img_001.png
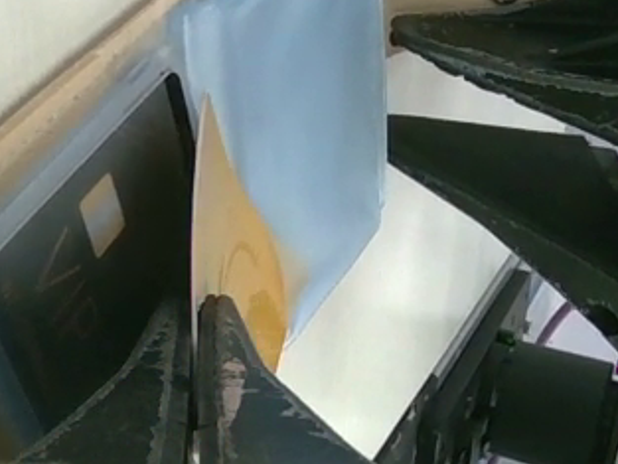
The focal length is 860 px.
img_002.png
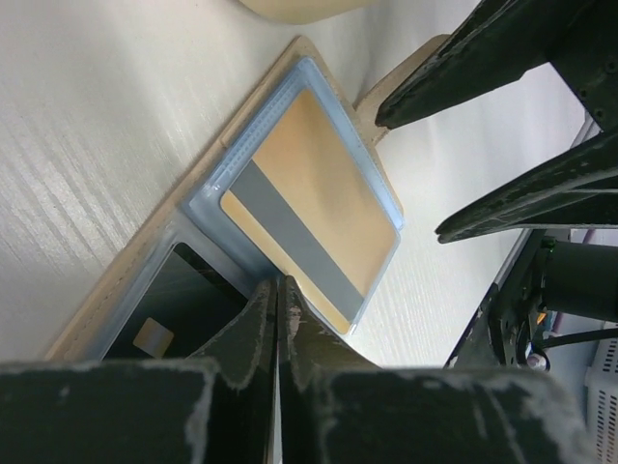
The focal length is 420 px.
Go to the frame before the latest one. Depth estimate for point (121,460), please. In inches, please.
3.1 in.
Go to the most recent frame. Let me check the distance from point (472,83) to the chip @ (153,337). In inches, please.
It comes to 5.5 in.
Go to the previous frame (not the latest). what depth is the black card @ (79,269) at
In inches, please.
4.9 in.
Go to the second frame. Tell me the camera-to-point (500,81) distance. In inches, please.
Depth: 6.5 in.
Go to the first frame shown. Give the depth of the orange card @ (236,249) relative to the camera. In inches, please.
Close to 6.2 in.
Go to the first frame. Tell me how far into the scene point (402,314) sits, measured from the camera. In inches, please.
Looks like 13.0 in.
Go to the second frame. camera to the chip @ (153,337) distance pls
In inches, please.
That's 4.5 in.
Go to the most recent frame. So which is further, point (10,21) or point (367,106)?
Point (367,106) lies farther out.
